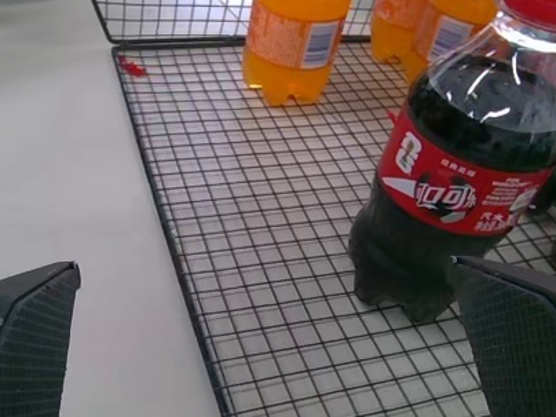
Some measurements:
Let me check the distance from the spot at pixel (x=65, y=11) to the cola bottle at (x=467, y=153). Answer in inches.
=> 14.1 inches
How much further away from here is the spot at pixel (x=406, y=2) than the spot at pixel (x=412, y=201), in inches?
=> 7.4 inches
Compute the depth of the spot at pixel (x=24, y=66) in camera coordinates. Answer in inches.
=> 14.3 inches
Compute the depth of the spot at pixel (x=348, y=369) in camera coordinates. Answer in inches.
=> 9.5 inches
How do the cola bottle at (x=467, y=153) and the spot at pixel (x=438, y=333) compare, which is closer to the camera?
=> The cola bottle at (x=467, y=153)
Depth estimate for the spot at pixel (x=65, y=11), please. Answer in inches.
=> 17.0 inches
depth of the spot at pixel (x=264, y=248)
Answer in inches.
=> 11.2 inches
